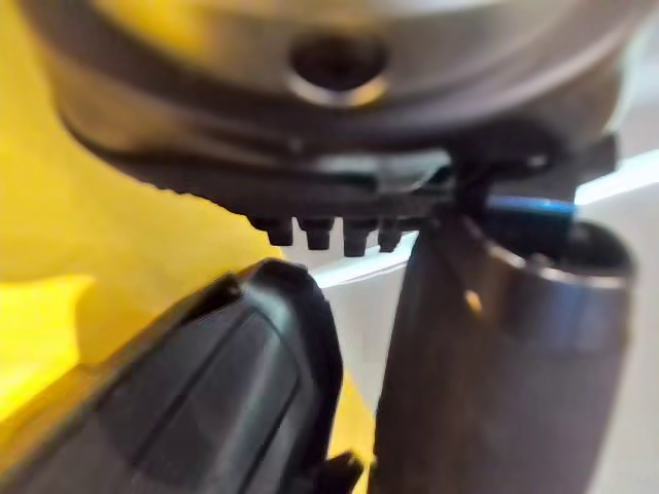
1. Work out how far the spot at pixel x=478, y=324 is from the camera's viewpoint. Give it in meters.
Looks like 0.045 meters.
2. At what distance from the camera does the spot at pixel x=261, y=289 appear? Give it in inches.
About 4.9 inches from the camera.
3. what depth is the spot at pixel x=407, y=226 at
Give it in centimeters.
I'd estimate 9.7 centimeters.
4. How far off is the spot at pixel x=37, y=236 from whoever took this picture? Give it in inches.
About 5.1 inches.
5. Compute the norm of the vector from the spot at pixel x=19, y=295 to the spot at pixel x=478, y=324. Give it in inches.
The distance is about 6.3 inches.
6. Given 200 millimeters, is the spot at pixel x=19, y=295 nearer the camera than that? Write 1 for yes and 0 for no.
1
